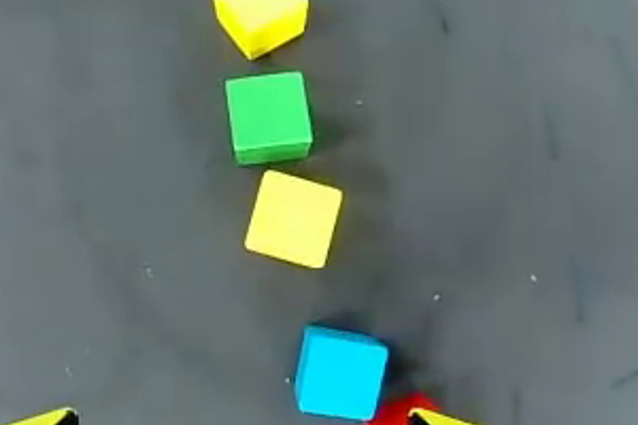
(1) Determine whether the yellow cube seen at (294, 219) is narrower than 6.7 centimeters.
Solution: Yes.
